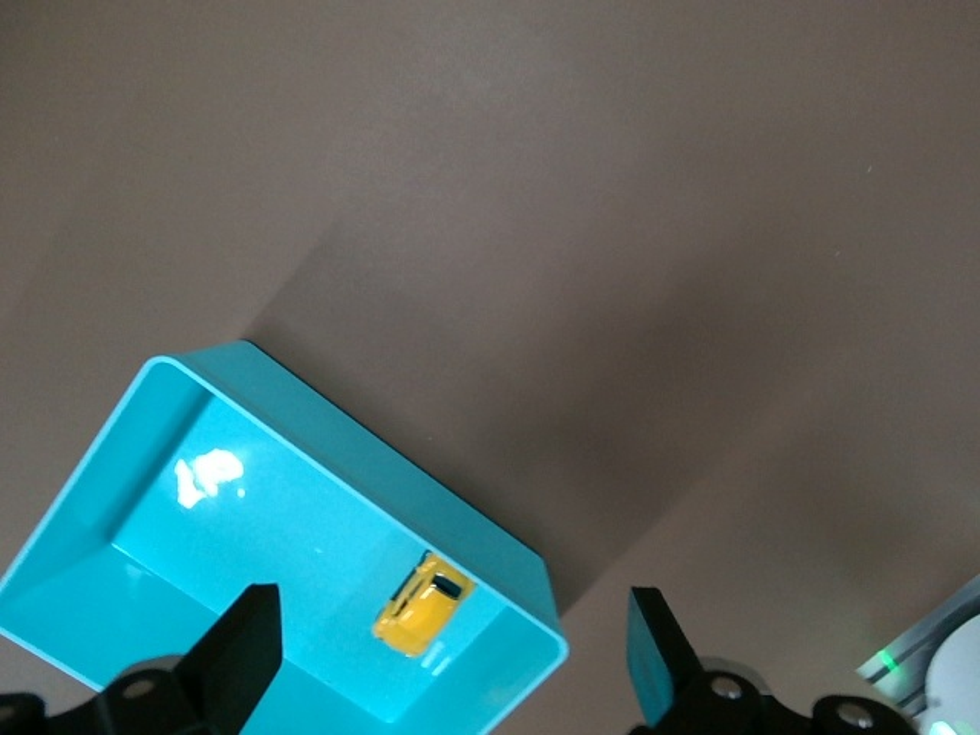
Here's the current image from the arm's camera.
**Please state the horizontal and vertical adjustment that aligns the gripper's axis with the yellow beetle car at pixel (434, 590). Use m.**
0.036 metres to the left, 0.126 metres down

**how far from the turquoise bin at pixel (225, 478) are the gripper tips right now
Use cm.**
37.2 centimetres

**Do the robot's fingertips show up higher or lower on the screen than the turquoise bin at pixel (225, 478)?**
lower

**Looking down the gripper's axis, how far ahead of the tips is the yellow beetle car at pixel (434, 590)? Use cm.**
27.3 centimetres

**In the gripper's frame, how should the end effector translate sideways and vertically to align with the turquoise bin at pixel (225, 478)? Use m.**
0.206 metres to the left, 0.049 metres down

